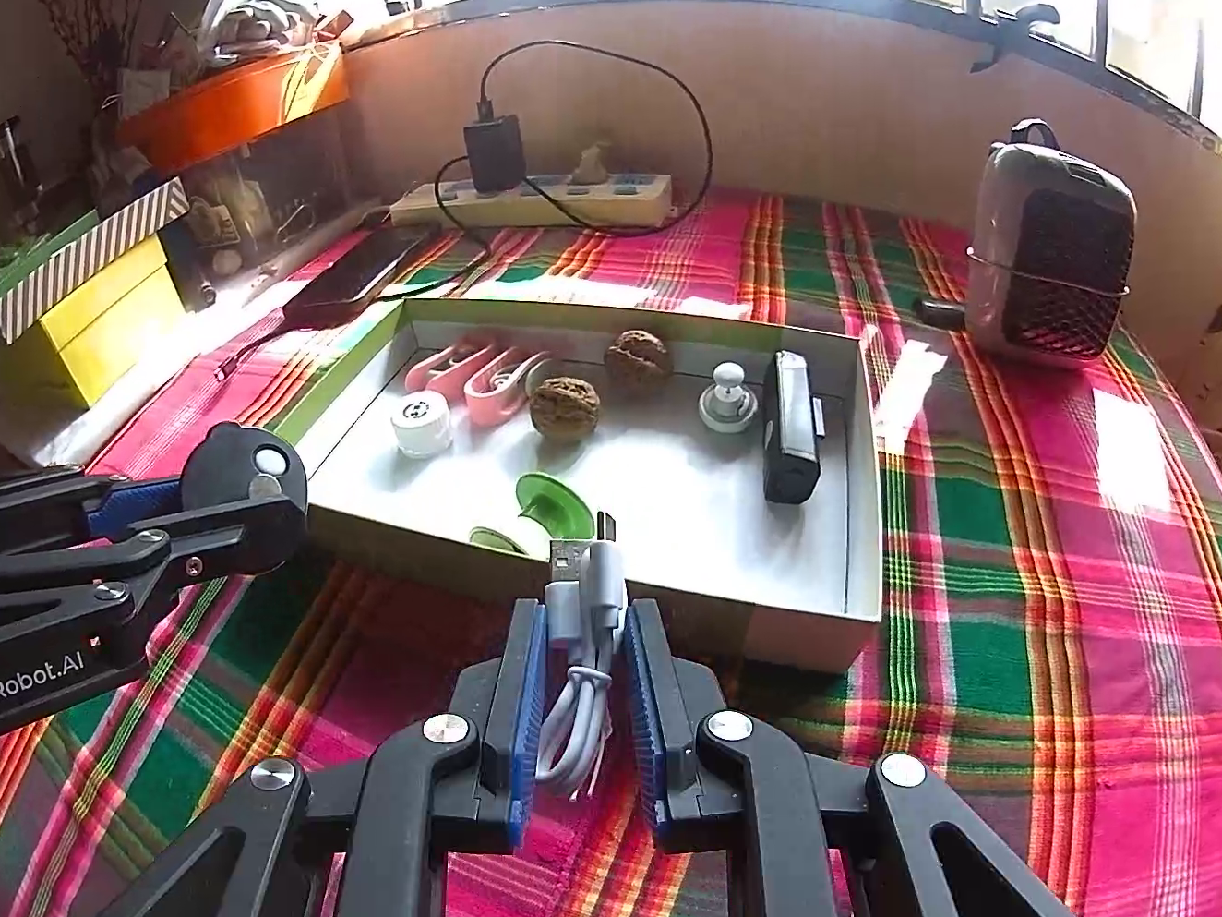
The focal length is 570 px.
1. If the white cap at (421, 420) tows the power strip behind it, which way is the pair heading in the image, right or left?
left
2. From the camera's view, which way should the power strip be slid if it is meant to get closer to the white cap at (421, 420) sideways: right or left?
left
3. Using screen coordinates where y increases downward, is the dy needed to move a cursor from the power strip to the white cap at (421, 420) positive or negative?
positive
